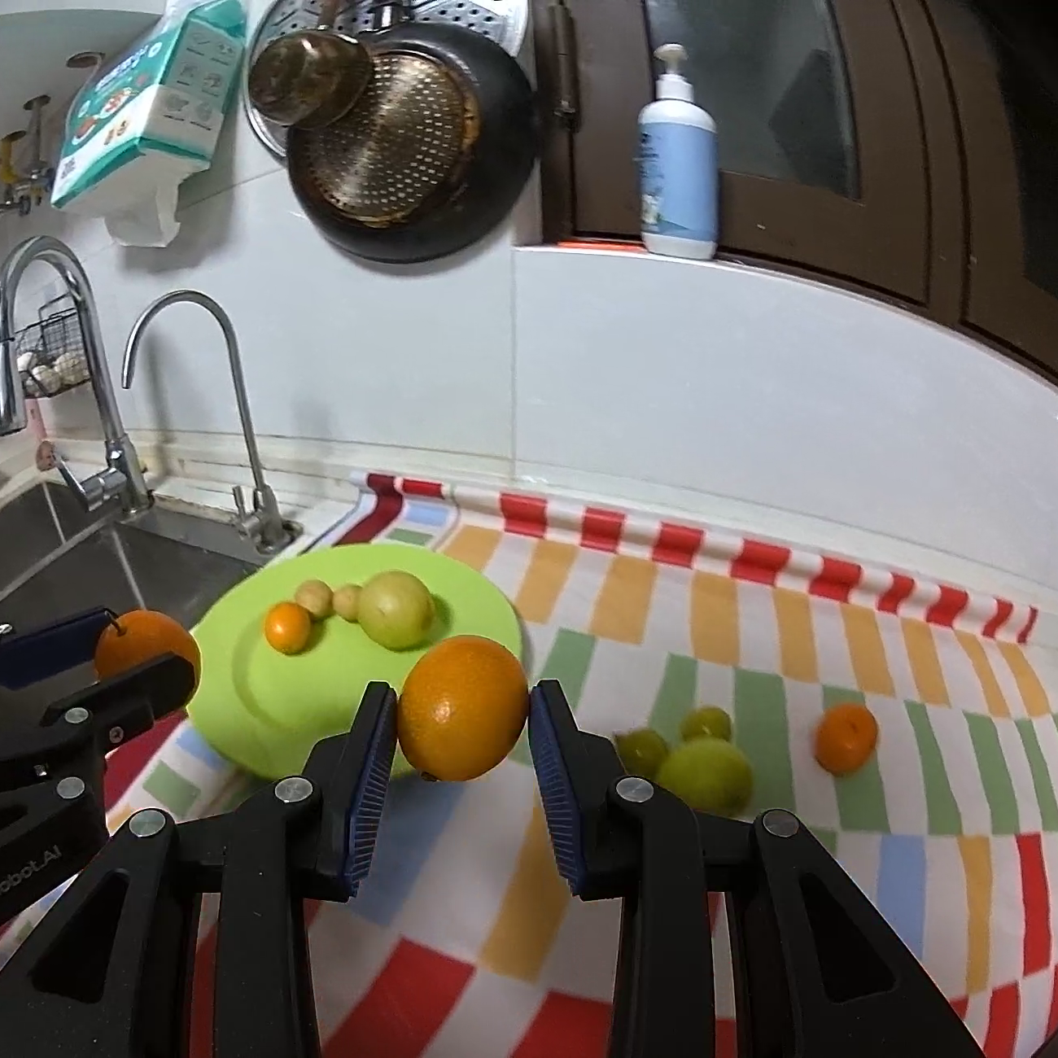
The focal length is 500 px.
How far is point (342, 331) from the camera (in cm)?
43.5
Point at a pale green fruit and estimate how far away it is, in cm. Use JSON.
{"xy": [396, 621], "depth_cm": 30.1}
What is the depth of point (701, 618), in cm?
34.1
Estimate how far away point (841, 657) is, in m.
0.29
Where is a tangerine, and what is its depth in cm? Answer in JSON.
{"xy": [846, 737], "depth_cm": 20.6}
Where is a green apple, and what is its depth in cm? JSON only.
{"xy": [706, 774], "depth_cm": 19.1}
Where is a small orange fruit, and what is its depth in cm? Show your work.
Position in the image: (289, 627)
Edges: (265, 617), (312, 639)
Span in pixels = sqrt((312 - 265)**2 + (639 - 617)**2) = 52 px
Actual span ~ 3.4 cm
Depth = focal length * actual span / span in pixels = 500 * 3.4 / 52 = 32.7 cm
